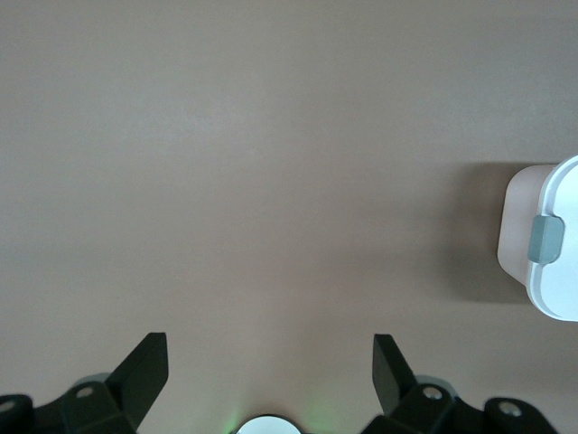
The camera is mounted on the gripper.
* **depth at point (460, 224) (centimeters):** 62.3
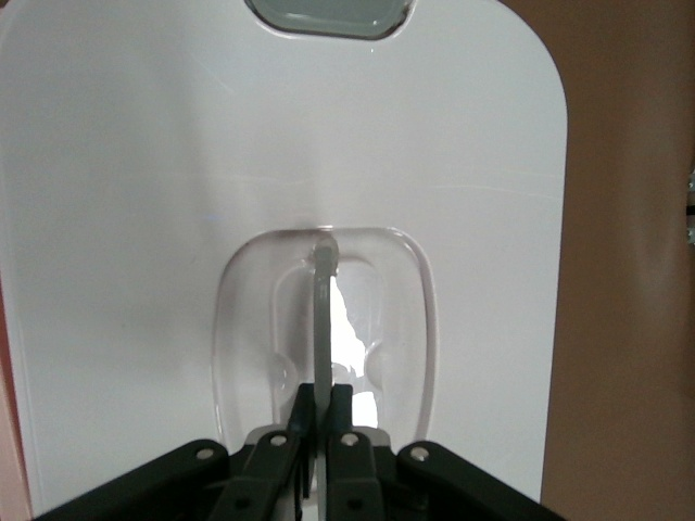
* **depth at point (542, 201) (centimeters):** 19.0
